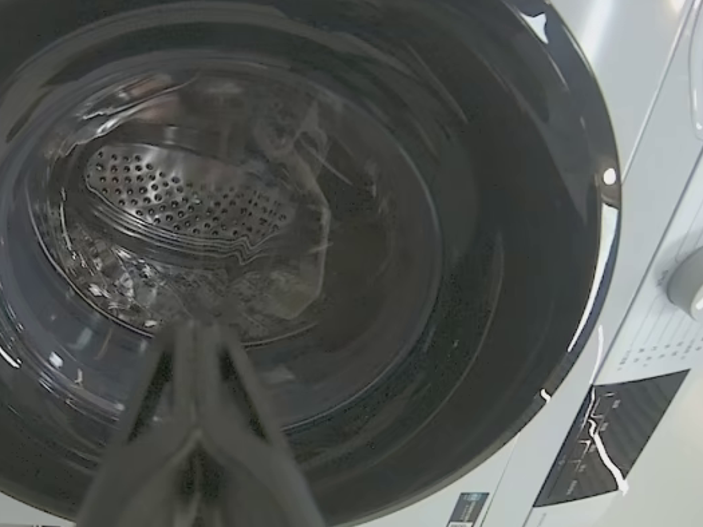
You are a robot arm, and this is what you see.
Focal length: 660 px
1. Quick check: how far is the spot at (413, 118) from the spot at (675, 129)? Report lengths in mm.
approx 150 millimetres
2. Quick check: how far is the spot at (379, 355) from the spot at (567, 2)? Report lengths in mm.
approx 251 millimetres
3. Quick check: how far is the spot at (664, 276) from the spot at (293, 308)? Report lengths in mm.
approx 241 millimetres
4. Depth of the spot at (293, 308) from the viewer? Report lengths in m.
Maybe 0.483 metres.
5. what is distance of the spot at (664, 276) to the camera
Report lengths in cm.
Its depth is about 47.2 centimetres.
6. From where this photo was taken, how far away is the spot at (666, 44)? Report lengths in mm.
About 370 millimetres.
